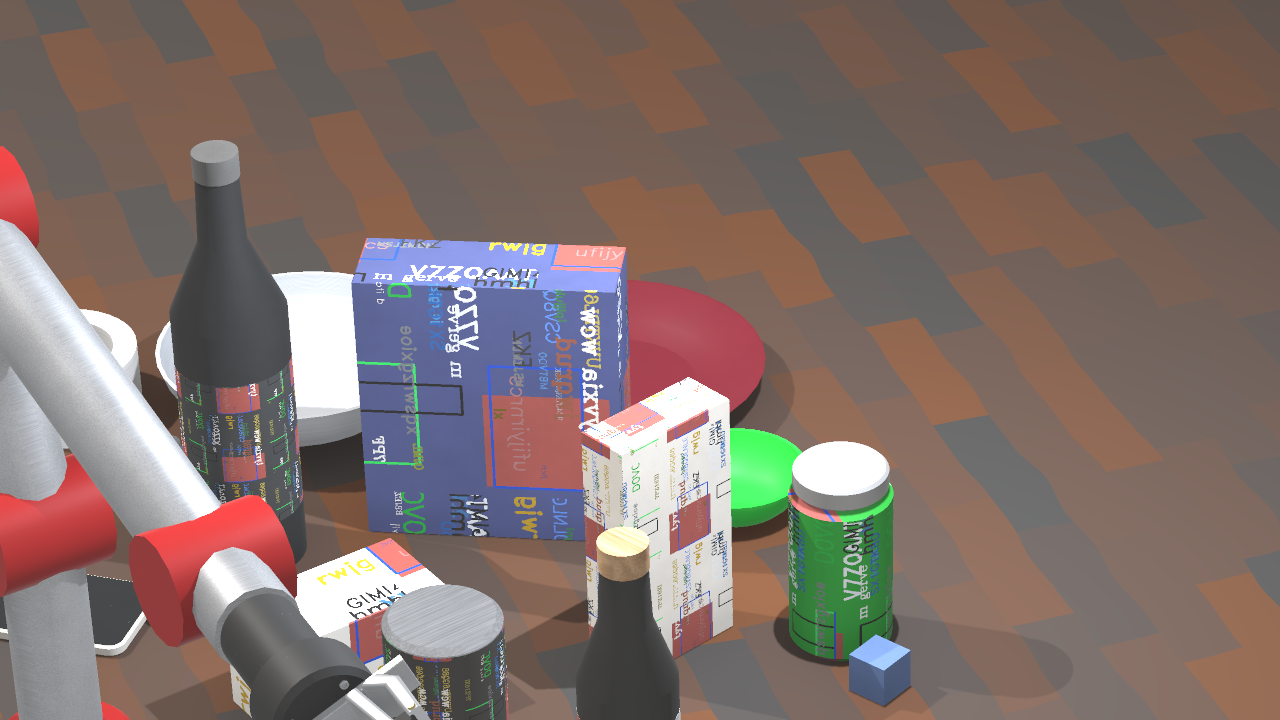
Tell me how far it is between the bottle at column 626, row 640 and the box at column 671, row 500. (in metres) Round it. 0.2
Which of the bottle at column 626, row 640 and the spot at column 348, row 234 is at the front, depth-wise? bottle at column 626, row 640
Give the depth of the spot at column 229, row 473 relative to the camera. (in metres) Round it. 2.7
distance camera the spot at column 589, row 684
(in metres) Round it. 2.4
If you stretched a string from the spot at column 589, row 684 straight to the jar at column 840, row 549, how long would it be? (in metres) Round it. 0.3
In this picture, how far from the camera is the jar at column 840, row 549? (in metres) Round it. 2.6
